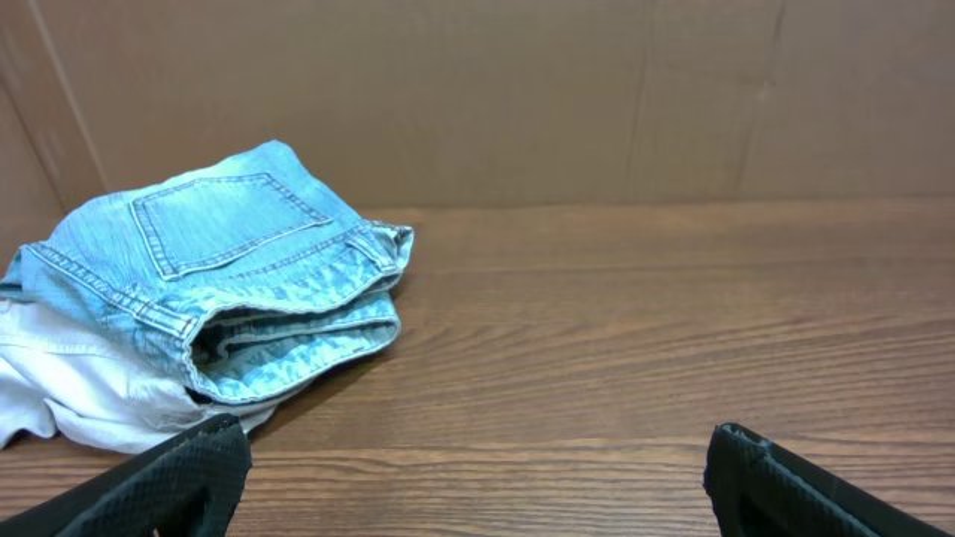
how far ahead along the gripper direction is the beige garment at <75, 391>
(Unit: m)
0.163 m
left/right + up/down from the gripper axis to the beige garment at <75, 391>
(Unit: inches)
9.9 in to the left, 5.0 in down
